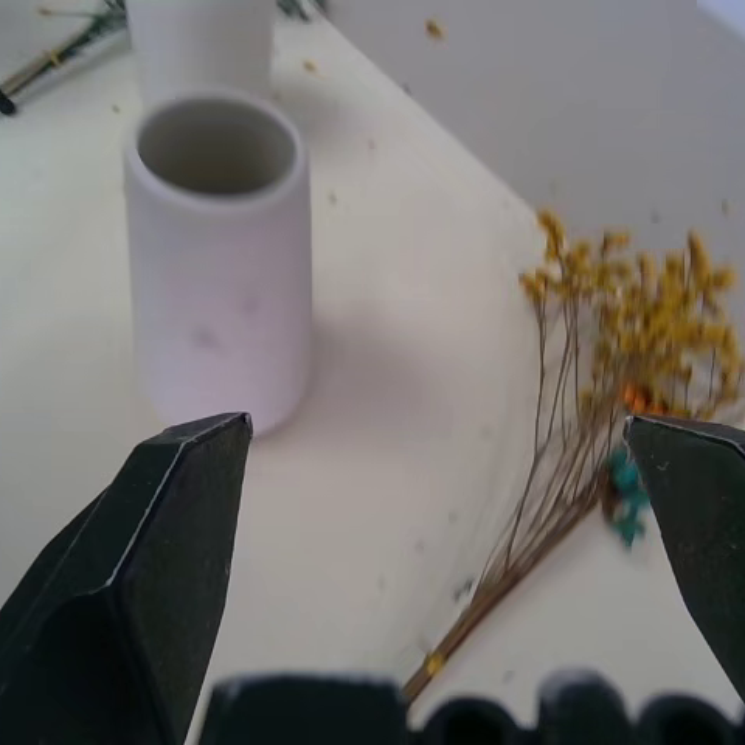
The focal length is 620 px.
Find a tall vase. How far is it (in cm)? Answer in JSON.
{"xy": [193, 45], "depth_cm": 31.6}
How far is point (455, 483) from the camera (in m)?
0.30
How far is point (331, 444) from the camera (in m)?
0.30
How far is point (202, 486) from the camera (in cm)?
7.9
